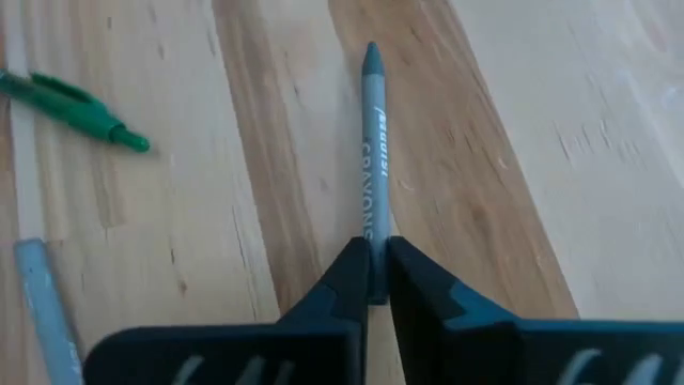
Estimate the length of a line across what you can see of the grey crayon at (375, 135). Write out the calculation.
Actual span ≈ 7.4 cm
Edges: (375, 43), (377, 304)
Span in pixels = √((377 - 375)² + (304 - 43)²) = 261 px
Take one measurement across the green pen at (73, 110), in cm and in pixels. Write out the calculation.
Actual span ≈ 1.2 cm
Edges: (67, 125), (84, 90)
Span in pixels = √((84 - 67)² + (125 - 90)²) = 39 px
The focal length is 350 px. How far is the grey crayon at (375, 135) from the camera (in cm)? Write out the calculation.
Distance = focal length × actual span / span in pixels = 350 × 7.4 / 261 = 9.9 cm
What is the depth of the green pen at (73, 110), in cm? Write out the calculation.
Distance = focal length × actual span / span in pixels = 350 × 1.2 / 39 = 10.8 cm
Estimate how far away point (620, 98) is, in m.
0.10
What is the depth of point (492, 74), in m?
0.10
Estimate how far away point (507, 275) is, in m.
0.09
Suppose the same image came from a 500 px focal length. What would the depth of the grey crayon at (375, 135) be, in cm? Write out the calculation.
Distance = focal length × actual span / span in pixels = 500 × 7.4 / 261 = 14.2 cm
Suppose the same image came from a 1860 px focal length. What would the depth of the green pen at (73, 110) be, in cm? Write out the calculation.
Distance = focal length × actual span / span in pixels = 1860 × 1.2 / 39 = 57.2 cm
